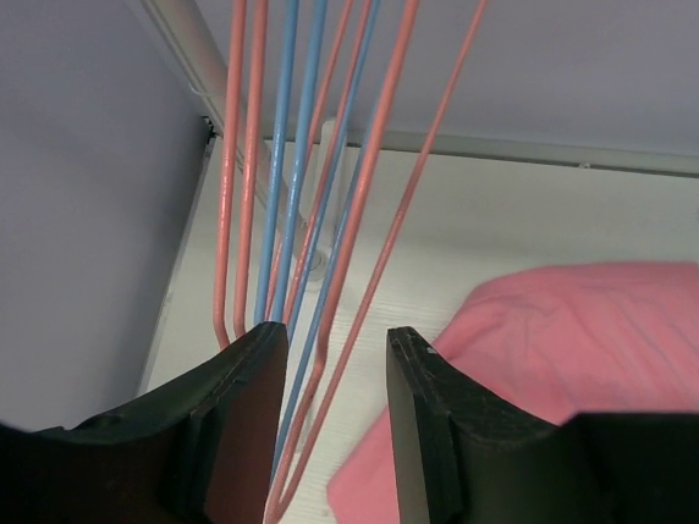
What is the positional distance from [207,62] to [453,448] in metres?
0.215

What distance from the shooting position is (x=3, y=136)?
36.9 cm

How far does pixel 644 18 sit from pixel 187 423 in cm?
48.1

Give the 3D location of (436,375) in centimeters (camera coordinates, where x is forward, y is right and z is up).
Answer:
(9.7, 1.8, -2.3)

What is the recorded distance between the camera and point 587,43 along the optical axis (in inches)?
16.94

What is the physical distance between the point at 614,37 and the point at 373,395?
403 millimetres

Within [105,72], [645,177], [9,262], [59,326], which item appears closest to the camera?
[9,262]

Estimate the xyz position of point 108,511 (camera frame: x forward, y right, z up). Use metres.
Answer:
(0.049, -0.025, -0.026)

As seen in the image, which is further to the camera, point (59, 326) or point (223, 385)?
point (59, 326)

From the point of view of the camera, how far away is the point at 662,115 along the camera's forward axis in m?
0.492

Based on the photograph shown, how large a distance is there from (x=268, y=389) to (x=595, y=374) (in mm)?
444

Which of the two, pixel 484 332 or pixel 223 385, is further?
pixel 484 332

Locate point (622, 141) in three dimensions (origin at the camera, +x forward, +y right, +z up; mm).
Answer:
(541, 310, 137)

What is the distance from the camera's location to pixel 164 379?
53.5 cm

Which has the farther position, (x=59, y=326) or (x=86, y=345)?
(x=86, y=345)

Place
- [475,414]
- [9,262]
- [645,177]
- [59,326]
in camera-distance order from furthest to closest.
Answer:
1. [645,177]
2. [59,326]
3. [9,262]
4. [475,414]

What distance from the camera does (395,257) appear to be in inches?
21.46

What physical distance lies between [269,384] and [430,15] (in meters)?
0.416

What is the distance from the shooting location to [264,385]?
0.115 m

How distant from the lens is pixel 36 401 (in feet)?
1.379

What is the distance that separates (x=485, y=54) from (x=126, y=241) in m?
0.421

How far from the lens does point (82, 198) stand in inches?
17.96

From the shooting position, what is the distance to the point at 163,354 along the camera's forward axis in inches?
21.46
